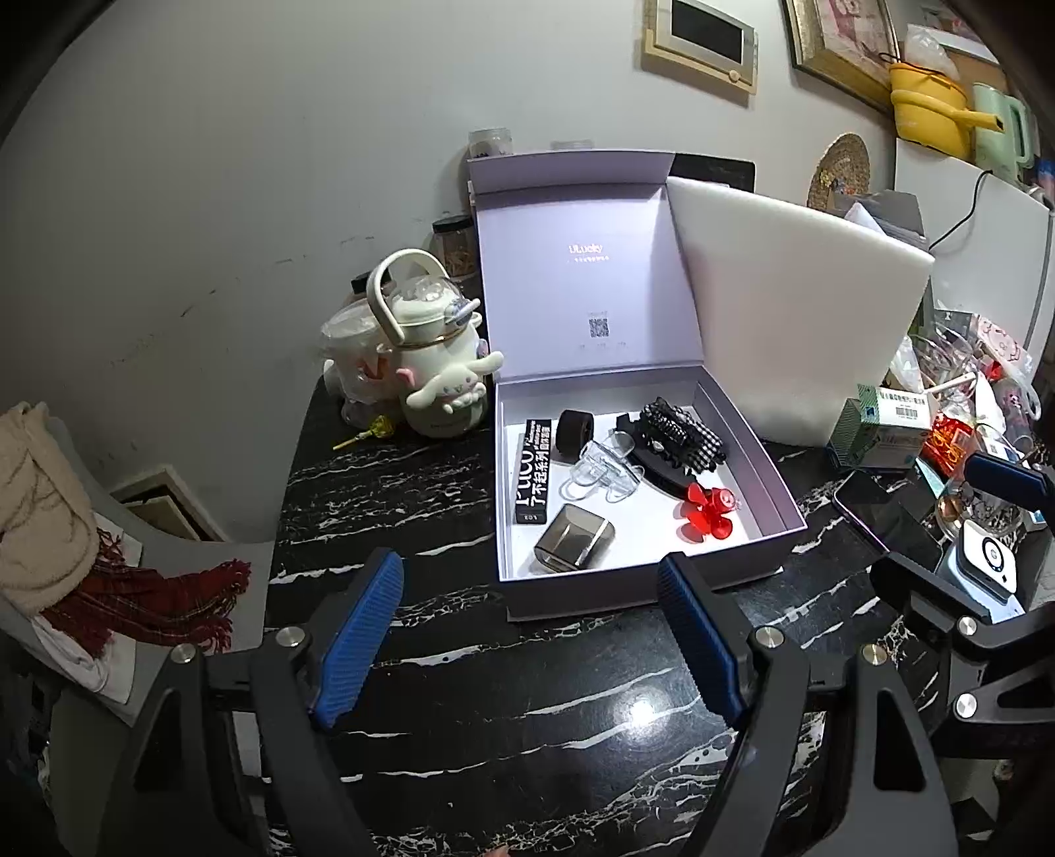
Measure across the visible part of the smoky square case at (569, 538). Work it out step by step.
True size ≈ 4.4 cm
Opposite edges: (549, 524), (597, 558)
Size in the image = √((597 - 549)² + (558 - 524)²) = 59 px
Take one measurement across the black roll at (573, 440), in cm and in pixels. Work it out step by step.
True size ≈ 5.0 cm
Opposite edges: (570, 463), (577, 411)
Size in the image = √((577 - 570)² + (463 - 411)²) = 52 px
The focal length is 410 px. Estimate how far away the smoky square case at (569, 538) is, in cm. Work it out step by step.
Distance from the camera = focal length × true size / size in the image = 410 × 4.4 / 59 = 30.6 cm
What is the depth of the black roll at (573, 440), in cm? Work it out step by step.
Distance from the camera = focal length × true size / size in the image = 410 × 5.0 / 52 = 39.4 cm
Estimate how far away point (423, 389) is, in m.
0.359
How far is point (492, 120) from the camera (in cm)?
43.1
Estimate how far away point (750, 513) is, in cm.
31.5
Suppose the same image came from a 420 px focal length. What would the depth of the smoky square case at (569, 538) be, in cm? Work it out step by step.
Distance from the camera = focal length × true size / size in the image = 420 × 4.4 / 59 = 31.3 cm
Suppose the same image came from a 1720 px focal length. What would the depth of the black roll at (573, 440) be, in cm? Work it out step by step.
Distance from the camera = focal length × true size / size in the image = 1720 × 5.0 / 52 = 165.4 cm
